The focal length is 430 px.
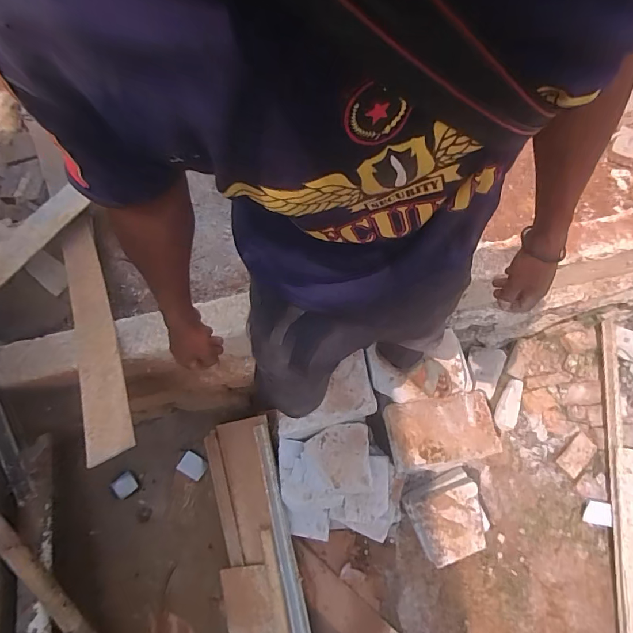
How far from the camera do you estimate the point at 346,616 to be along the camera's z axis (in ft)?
5.205

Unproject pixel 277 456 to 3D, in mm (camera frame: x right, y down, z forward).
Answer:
(-130, 474, 1522)

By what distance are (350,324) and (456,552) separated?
1.198m

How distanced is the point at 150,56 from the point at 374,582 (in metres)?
1.821

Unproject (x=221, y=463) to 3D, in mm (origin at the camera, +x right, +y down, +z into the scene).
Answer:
(-336, 520, 1603)

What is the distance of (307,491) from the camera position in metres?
1.457

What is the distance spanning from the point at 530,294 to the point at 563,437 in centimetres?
147.1

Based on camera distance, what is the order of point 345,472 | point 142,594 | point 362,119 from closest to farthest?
point 362,119
point 345,472
point 142,594

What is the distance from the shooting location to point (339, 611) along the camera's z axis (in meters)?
1.588

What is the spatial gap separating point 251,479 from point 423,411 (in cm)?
65.0

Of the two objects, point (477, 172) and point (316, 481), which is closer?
point (477, 172)

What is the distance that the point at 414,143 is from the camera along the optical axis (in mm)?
243

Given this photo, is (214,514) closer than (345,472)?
No

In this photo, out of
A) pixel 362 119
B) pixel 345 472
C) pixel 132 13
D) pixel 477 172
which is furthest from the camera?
pixel 345 472

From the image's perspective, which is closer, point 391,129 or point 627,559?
point 391,129

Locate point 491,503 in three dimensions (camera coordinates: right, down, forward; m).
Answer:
(0.675, 0.713, 1.674)

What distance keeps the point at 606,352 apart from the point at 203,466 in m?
1.699

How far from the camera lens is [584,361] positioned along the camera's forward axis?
182.7 cm

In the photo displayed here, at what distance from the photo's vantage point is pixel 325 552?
1.635m

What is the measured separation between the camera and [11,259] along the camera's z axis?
1414 mm

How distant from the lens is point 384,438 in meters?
1.578

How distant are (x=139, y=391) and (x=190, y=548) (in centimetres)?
64.6

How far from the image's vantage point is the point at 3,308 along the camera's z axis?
1372 mm
